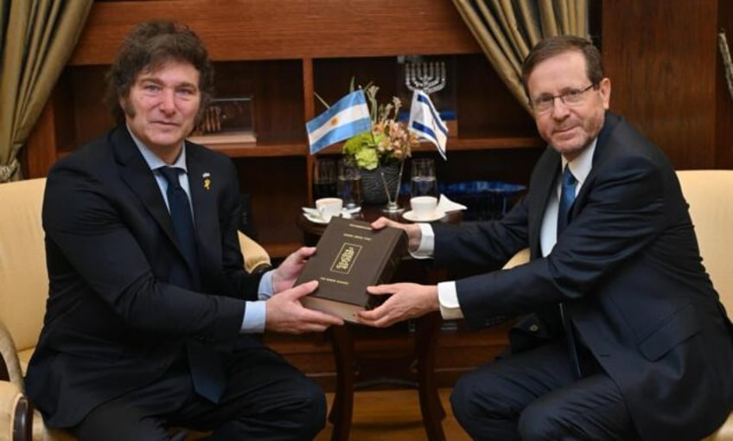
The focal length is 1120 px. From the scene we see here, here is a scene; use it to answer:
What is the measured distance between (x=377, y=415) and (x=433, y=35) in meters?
1.33

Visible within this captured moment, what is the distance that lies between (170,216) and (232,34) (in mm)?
1298

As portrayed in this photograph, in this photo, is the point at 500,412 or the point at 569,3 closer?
the point at 500,412

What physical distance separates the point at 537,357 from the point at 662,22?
136 cm

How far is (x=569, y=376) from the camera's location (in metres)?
2.81

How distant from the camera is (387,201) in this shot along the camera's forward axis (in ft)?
12.1

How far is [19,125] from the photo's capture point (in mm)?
3824

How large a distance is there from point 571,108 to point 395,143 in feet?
3.28

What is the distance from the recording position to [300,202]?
4.30 meters

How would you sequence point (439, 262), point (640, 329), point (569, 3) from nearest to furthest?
point (640, 329) → point (439, 262) → point (569, 3)

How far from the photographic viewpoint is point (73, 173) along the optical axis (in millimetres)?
2605

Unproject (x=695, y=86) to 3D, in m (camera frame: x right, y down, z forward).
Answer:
(1.08, -0.44, 3.68)

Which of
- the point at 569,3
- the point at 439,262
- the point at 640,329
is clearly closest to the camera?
the point at 640,329

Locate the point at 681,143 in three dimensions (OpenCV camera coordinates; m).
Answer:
(1.05, -0.26, 3.73)

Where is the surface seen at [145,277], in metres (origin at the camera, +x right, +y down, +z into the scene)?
(-0.51, 0.13, 2.59)

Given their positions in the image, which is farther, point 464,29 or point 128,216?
point 464,29

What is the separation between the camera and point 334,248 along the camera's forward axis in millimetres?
2832

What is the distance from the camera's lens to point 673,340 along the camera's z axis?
2.56m

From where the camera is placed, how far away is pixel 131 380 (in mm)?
2646

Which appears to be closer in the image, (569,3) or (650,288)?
(650,288)

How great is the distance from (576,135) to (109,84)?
1.17 metres

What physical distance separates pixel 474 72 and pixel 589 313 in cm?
173

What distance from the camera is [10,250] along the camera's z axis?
3.13 m
